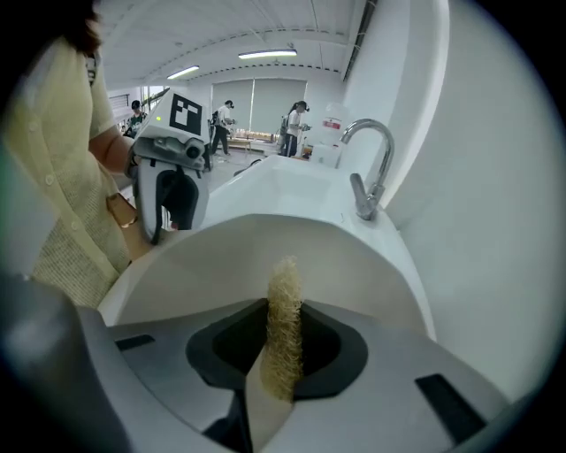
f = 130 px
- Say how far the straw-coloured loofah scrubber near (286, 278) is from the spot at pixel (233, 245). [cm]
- roughly 9.8 cm
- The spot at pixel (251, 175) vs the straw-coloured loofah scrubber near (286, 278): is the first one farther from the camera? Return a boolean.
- true
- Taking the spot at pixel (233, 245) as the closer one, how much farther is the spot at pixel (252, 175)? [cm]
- roughly 32.6 cm
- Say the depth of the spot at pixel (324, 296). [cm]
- roughly 18.4 cm
